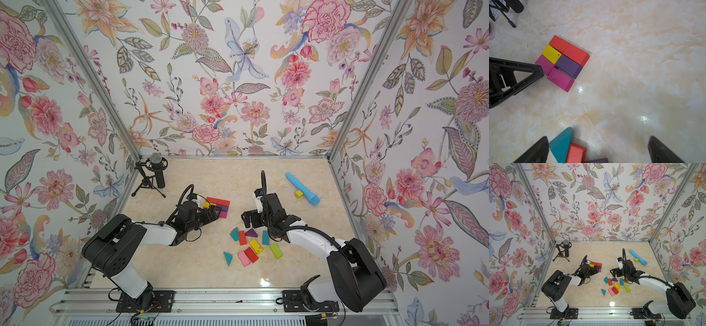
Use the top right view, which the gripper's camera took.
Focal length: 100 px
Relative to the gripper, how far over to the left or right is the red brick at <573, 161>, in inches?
Something like 1.6 inches to the left.
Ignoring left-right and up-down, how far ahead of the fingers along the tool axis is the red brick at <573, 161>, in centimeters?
That'd be 3.5 centimeters.
